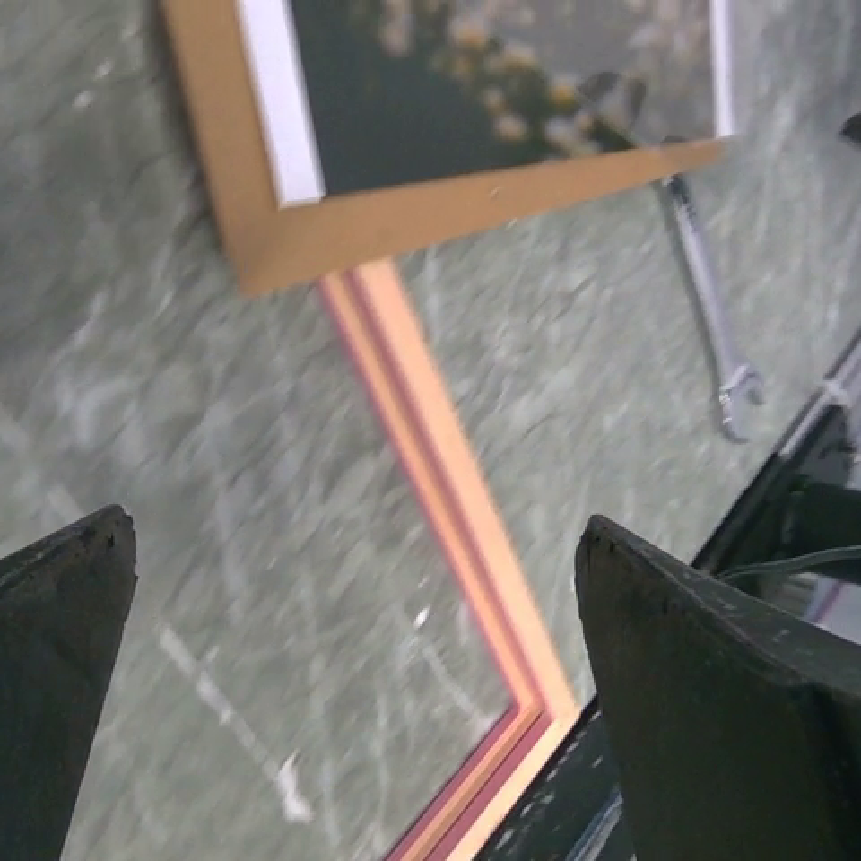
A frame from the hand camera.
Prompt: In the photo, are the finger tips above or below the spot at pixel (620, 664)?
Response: above

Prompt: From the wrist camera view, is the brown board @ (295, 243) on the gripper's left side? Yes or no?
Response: yes

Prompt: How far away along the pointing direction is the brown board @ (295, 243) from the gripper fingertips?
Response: 11.2 centimeters

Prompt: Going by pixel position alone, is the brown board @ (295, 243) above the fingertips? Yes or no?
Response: yes

